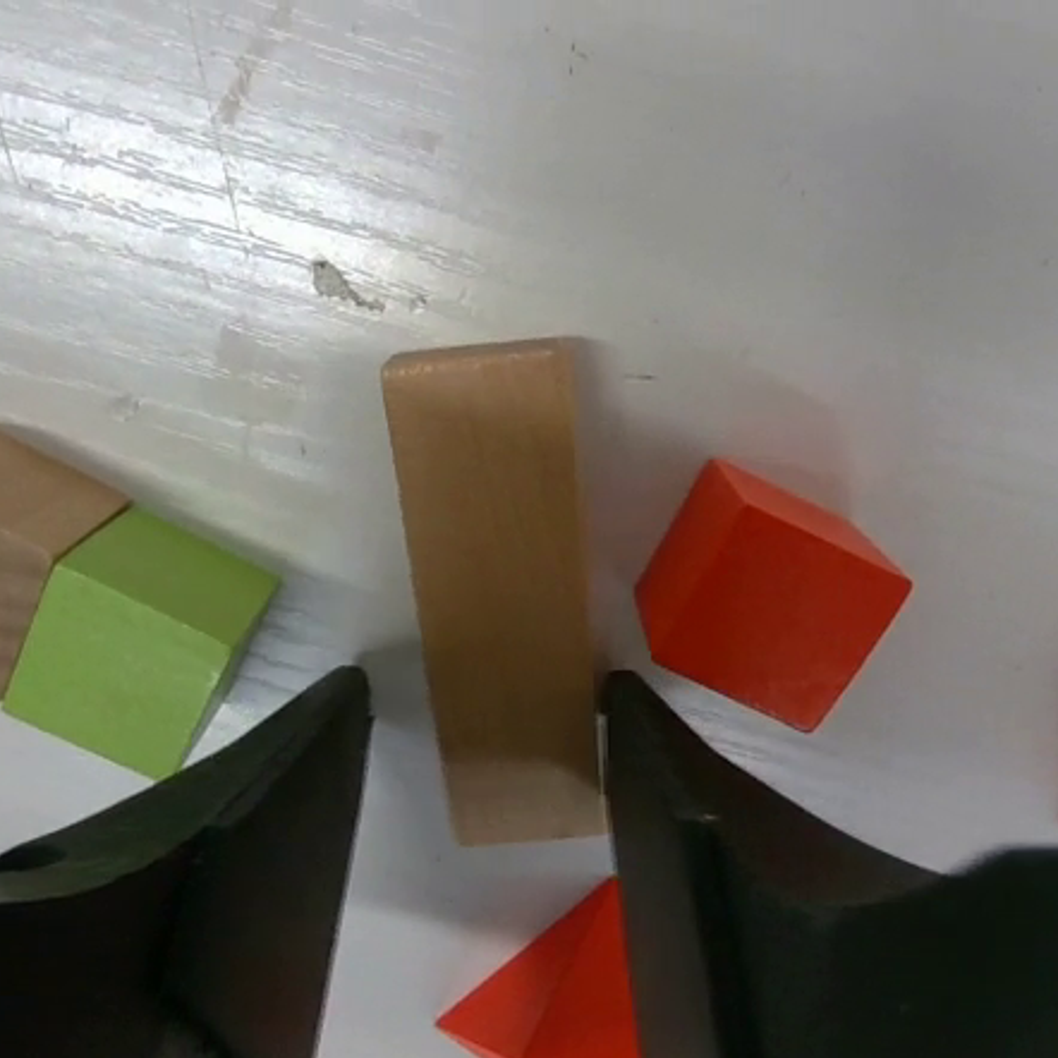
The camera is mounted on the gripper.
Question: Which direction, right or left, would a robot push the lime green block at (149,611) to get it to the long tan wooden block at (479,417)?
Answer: right

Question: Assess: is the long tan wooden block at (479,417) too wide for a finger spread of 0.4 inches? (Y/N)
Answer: Y

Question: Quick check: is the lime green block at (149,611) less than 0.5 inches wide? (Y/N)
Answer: N

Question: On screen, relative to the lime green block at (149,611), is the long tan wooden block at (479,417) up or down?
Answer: up

